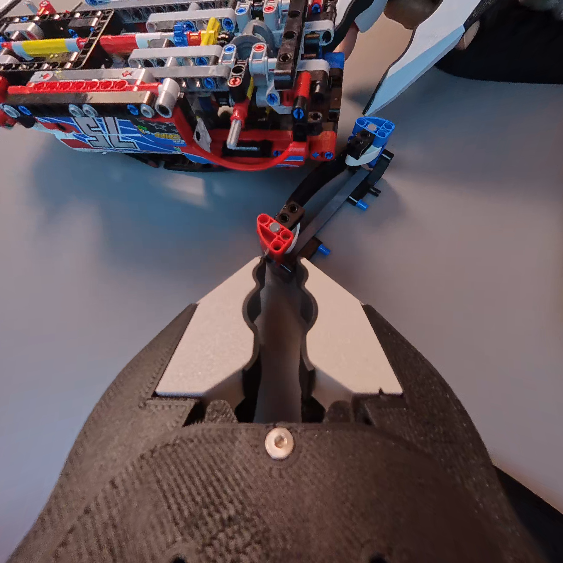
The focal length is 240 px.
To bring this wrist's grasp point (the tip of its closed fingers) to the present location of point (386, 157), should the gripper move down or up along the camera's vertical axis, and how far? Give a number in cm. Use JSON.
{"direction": "up", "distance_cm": 7.5}

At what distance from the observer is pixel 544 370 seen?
0.486 ft

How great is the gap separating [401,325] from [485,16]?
30.6 centimetres

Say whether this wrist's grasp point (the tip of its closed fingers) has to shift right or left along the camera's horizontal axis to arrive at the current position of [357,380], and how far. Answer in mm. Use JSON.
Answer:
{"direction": "right", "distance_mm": 21}

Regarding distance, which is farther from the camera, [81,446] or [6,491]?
[6,491]

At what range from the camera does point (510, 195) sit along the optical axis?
0.19 m

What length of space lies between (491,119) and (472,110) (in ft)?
0.06

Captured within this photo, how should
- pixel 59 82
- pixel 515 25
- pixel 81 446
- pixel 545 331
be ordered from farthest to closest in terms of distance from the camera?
pixel 515 25 → pixel 545 331 → pixel 59 82 → pixel 81 446

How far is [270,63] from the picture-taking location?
12.0 cm

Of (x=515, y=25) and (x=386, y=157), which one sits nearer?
(x=386, y=157)

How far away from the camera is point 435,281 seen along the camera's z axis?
16.5 centimetres

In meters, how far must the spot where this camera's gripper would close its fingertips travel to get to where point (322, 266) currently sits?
0.03

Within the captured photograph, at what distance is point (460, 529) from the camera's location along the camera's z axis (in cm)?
4.0

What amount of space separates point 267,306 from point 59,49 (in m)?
0.20

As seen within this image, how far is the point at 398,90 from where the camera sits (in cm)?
16.5

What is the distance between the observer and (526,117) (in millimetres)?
211

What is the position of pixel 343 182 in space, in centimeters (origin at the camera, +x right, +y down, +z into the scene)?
(5.0, -7.9, 18.8)

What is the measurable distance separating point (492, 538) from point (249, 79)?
179mm

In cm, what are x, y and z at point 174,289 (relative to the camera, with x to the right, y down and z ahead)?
(-7.2, 0.5, 16.0)

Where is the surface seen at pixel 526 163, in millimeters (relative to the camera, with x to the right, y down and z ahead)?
(203, -98, 196)

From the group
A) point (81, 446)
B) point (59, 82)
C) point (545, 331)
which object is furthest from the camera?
point (545, 331)

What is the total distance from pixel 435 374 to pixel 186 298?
0.467 ft

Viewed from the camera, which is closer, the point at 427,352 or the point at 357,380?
the point at 357,380

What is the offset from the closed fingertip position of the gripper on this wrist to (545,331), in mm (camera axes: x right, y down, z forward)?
(173, 47, 2)

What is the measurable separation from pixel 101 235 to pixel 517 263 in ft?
0.99

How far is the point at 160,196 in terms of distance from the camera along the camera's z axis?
18.2 cm

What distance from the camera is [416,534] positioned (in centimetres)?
3.9
